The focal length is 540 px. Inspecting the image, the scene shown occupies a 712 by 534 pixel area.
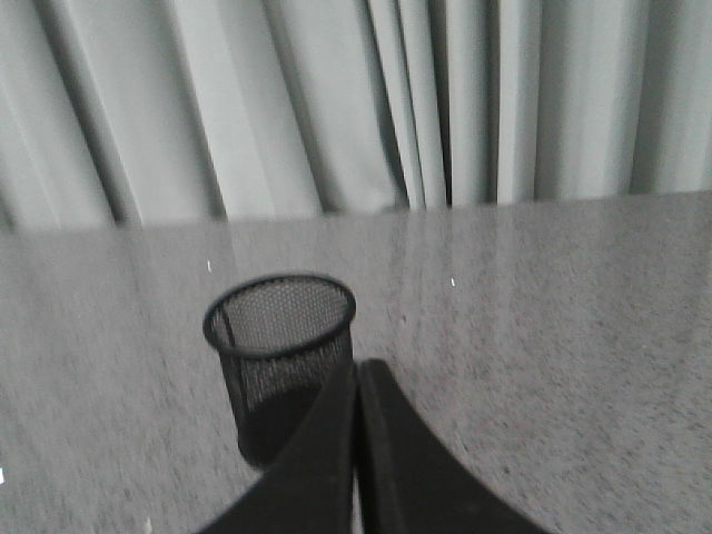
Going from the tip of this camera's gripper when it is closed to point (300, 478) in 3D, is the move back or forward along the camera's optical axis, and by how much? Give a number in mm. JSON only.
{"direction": "back", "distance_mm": 45}

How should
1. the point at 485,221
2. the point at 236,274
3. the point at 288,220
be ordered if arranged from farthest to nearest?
the point at 288,220 > the point at 485,221 > the point at 236,274

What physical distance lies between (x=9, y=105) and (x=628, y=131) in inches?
29.43

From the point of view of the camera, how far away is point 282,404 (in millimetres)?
312

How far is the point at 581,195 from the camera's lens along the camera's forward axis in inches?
28.18

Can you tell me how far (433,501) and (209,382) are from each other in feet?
1.249

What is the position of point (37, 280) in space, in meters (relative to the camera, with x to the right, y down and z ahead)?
(-0.354, 0.028, 0.602)

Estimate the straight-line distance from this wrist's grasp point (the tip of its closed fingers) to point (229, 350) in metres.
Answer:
0.195

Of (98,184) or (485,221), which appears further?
(98,184)

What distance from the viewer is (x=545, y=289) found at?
0.495m

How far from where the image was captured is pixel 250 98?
0.646m

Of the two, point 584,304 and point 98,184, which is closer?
point 584,304

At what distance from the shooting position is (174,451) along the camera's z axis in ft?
1.177

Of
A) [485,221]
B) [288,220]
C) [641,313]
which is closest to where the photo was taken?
[641,313]

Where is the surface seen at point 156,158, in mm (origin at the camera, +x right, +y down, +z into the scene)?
(-260, -123, 698)

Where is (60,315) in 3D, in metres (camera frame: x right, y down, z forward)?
(-0.289, 0.058, 0.530)

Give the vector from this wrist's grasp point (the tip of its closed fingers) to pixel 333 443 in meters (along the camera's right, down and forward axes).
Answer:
(-0.005, -0.004, -0.037)

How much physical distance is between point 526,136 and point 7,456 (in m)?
0.619

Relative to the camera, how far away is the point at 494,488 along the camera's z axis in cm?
31.0

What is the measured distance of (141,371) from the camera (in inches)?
17.27

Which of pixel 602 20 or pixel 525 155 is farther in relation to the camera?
pixel 525 155

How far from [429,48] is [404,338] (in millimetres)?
374

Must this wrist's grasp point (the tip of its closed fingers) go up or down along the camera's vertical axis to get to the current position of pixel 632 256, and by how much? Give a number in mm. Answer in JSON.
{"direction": "up", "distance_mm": 31}

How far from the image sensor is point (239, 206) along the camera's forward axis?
725 mm

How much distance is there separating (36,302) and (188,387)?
0.250 m

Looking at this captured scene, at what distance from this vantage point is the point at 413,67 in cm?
65.0

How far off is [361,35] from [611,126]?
0.318 m
